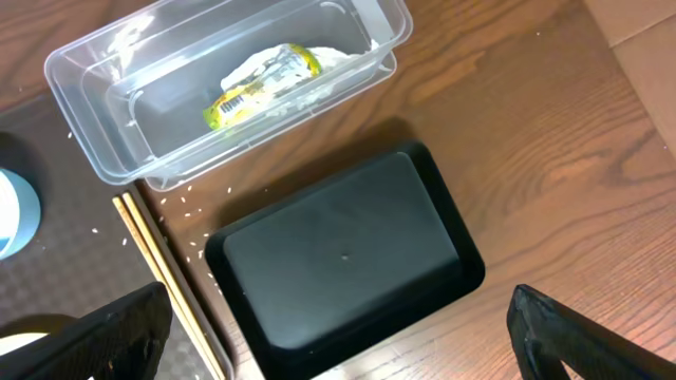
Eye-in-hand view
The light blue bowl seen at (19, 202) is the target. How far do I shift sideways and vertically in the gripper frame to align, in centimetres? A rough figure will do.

32 cm to the left, 9 cm down

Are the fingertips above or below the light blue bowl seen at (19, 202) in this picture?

below

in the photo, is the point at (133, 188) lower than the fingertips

no

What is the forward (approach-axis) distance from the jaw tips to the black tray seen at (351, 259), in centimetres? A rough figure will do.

about 26 cm

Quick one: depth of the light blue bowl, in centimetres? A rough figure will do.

about 35 cm

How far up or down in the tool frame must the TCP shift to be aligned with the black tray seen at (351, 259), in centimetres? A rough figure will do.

17 cm down

